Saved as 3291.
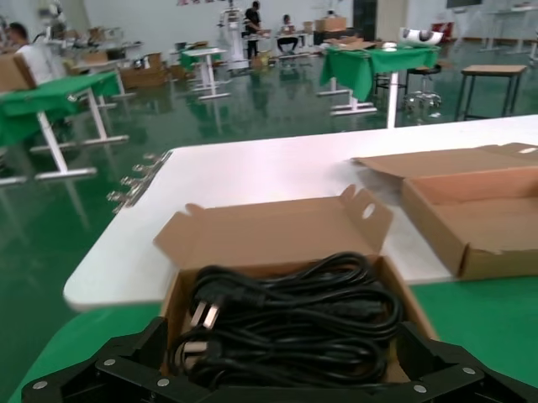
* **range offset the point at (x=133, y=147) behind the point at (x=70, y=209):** 0.9 m
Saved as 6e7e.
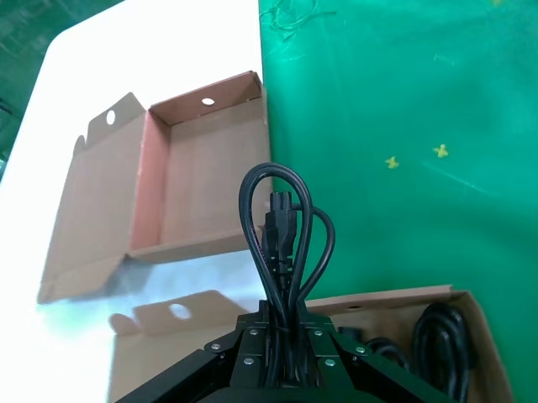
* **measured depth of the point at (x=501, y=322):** 0.3 m
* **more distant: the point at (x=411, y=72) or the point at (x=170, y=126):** the point at (x=170, y=126)
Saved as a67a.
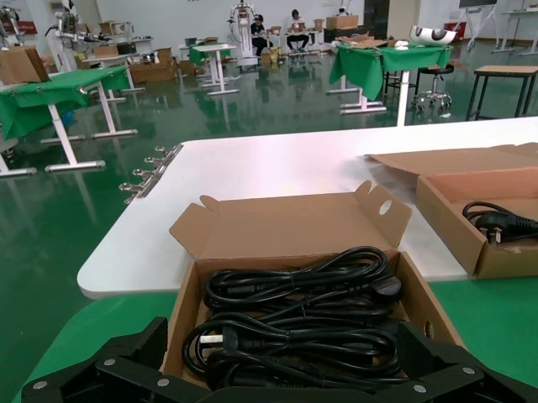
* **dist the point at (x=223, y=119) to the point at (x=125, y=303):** 3.2 m
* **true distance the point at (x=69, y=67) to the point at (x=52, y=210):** 3.1 m
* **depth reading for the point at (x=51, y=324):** 1.3 m
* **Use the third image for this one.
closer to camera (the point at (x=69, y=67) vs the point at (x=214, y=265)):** the point at (x=214, y=265)
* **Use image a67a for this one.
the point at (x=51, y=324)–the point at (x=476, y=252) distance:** 1.5 m
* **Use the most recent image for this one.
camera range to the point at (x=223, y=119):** 3.4 m
